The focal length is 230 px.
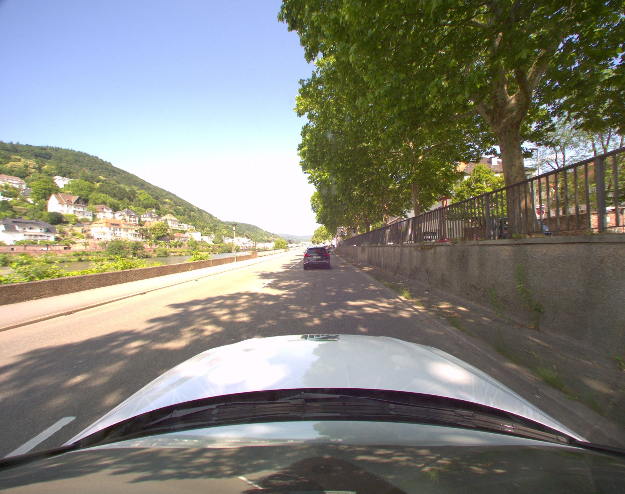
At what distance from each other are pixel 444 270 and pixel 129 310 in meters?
8.66

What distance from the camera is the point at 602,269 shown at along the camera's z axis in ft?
9.27

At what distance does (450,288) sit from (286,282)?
6104 millimetres

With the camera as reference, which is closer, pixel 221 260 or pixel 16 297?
pixel 16 297

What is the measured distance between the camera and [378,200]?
27.6 m

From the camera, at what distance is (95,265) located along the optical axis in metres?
11.8

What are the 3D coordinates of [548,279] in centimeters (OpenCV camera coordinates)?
(347, 50, 351)

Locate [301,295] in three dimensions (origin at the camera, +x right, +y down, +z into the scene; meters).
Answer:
(-0.48, 1.54, 7.35)

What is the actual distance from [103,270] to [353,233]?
45605 millimetres

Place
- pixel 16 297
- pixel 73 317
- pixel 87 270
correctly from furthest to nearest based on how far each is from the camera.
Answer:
1. pixel 87 270
2. pixel 16 297
3. pixel 73 317

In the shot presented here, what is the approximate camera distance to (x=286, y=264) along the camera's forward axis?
21.4 metres

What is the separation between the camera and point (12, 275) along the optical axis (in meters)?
8.70

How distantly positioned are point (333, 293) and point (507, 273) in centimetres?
448

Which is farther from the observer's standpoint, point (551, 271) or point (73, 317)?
point (73, 317)

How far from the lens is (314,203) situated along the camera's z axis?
4646 cm

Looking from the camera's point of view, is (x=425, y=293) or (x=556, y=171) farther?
(x=425, y=293)

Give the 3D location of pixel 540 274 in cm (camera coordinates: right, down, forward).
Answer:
(348, 44, 364)

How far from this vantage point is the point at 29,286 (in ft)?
25.7

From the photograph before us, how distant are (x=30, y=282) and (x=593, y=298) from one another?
1419cm

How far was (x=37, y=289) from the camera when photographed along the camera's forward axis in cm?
803

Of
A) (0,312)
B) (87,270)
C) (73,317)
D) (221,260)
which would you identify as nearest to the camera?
(73,317)

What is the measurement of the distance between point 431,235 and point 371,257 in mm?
8409

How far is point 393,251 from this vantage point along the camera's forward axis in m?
11.2
